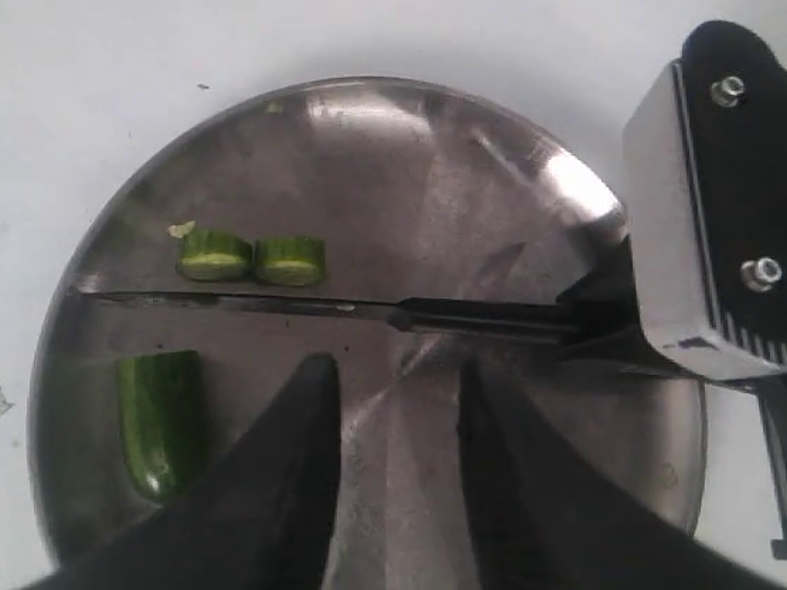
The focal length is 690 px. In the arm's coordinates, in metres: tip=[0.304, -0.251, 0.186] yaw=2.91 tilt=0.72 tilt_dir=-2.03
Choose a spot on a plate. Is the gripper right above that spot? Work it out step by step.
Plate: at (438, 194)
Where the gripper would land: (317, 438)
Error right in the picture: about 0.050 m
Error up in the picture: about 0.103 m
Picture right, in the arm's axes = (cos(yaw), sin(yaw)) = (cos(2.91), sin(2.91)) = (-0.973, 0.230)
Picture up, in the arm's axes = (-sin(yaw), cos(yaw)) = (-0.230, -0.973)
Move = error right * picture right + error up * picture up = 0.050 * (-0.973, 0.230) + 0.103 * (-0.230, -0.973) = (-0.072, -0.089) m
New position = tip + move = (0.304, -0.251) + (-0.072, -0.089) = (0.232, -0.340) m
Distance to move = sqrt((-0.072)^2 + (-0.089)^2) = 0.114 m
Lined up (within 0.02 m)? 0.114 >= 0.02, so no
